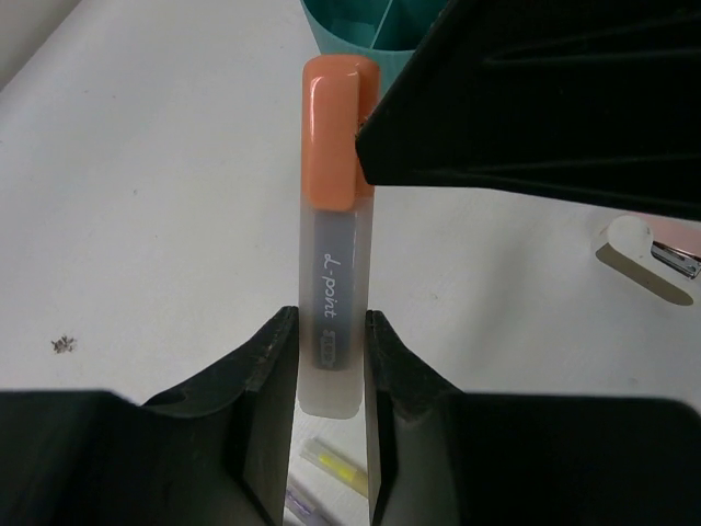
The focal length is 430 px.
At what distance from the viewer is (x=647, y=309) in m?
0.269

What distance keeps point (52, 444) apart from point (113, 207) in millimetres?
390

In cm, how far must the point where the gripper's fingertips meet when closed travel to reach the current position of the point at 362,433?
16.6

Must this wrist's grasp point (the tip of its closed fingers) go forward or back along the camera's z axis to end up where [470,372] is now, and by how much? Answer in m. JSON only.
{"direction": "forward", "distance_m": 0.132}

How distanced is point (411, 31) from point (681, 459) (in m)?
0.296

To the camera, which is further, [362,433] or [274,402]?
[362,433]

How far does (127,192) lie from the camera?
14.62 inches

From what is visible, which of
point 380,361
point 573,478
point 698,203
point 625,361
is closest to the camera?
point 573,478

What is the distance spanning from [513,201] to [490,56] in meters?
0.251

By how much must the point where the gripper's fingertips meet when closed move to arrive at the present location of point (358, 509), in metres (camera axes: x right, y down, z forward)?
(0.014, 0.138, 0.126)

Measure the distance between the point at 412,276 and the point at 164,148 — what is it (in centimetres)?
24.5

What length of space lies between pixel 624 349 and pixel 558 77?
0.257 m

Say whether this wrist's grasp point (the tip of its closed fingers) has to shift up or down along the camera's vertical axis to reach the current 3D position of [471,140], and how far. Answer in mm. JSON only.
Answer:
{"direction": "up", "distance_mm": 41}

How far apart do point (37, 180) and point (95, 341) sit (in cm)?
17.3

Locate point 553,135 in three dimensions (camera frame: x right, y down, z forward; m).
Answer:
(0.036, -0.023, 0.073)

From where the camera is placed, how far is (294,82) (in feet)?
1.190

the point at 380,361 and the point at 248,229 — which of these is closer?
the point at 380,361

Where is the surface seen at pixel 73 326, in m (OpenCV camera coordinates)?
(-0.226, 0.047, 0.352)

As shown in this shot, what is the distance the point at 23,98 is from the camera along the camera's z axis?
423mm

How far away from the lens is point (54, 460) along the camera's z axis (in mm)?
31

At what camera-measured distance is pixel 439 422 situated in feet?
0.128

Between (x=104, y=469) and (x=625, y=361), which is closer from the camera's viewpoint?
(x=104, y=469)

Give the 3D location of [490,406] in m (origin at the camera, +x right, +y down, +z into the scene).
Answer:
(0.011, 0.011, 0.033)

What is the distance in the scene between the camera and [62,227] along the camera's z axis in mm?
377

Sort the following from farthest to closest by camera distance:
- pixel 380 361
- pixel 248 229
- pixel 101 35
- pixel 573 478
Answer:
pixel 101 35, pixel 248 229, pixel 380 361, pixel 573 478

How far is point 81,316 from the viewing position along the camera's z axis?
35.2cm

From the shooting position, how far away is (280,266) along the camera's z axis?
32.6 cm
